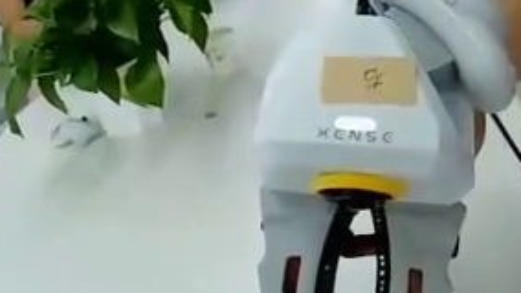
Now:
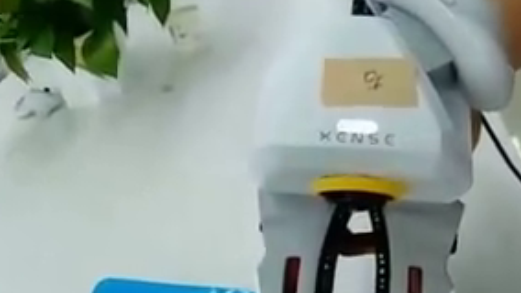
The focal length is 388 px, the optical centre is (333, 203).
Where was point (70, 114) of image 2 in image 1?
[110, 143]
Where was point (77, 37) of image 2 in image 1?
[119, 68]
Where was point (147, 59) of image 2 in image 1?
[184, 84]
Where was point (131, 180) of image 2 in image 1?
[191, 213]
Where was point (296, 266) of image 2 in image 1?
moved
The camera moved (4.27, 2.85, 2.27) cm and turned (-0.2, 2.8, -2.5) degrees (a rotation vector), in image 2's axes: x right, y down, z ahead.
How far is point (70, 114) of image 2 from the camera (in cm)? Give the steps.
In image 1: (110, 143)
Lens distortion: too large to triangulate
Depth ≈ 52.7 cm
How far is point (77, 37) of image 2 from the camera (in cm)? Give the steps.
In image 1: (119, 68)
Lens distortion: too large to triangulate
Depth ≈ 40.9 cm
